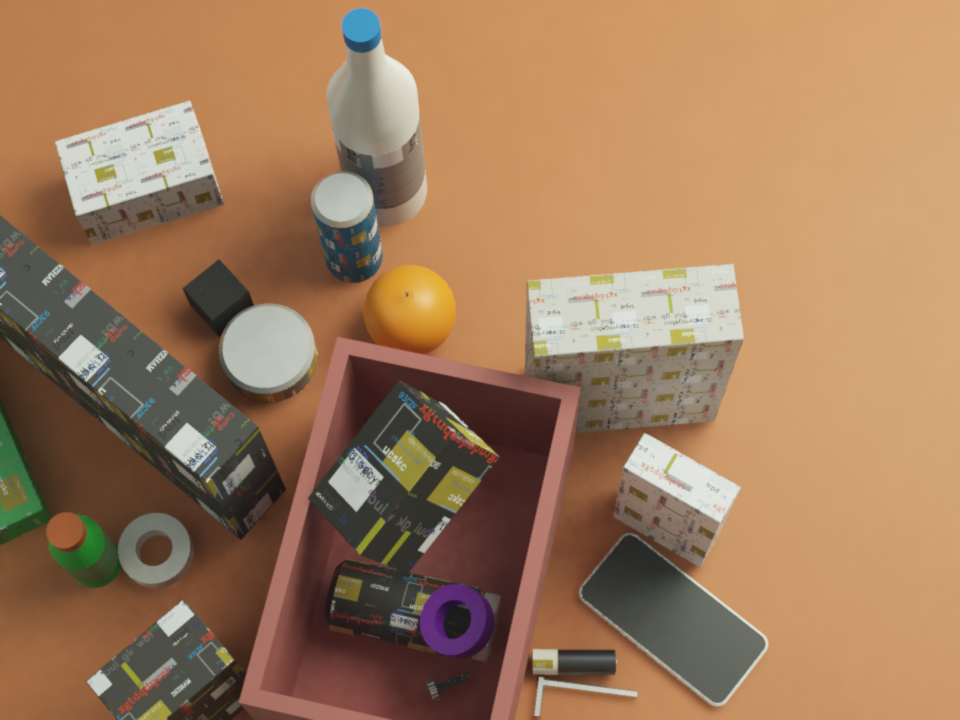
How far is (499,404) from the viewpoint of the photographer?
1468 mm

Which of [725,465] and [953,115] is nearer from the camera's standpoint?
[725,465]

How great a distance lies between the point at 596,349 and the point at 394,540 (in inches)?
8.45

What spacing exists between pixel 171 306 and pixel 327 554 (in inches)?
11.01

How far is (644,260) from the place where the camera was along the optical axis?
1.641 meters

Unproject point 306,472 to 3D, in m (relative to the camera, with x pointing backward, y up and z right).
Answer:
(-1.402, -0.088, -0.136)

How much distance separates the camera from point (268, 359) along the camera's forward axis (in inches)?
62.10

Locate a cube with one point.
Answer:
(217, 296)

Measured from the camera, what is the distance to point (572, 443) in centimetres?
151.3

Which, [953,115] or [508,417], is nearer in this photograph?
[508,417]

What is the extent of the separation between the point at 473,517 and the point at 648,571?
0.159 m

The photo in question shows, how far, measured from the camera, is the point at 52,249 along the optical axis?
5.427ft

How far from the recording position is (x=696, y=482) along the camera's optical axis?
1.409 metres

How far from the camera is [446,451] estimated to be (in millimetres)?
1345

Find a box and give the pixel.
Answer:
[637,343]

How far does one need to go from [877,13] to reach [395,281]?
0.553 metres

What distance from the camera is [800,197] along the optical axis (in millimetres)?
1660

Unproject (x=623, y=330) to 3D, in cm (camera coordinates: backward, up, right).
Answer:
(-139.3, 2.3, 11.2)

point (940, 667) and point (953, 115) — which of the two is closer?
point (940, 667)
